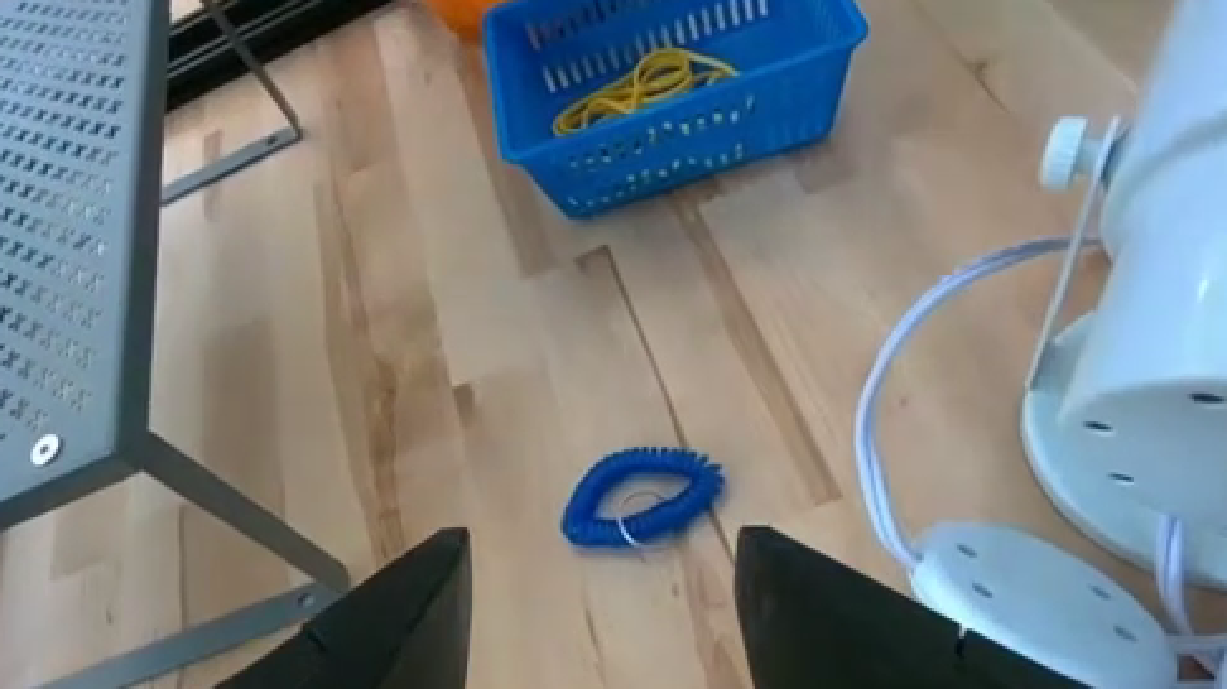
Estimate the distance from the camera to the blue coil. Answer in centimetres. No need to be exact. Approximately 30 cm.
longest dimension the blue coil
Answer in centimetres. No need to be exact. Roughly 5 cm at its longest.
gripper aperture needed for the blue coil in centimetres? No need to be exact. 4 cm, roughly.
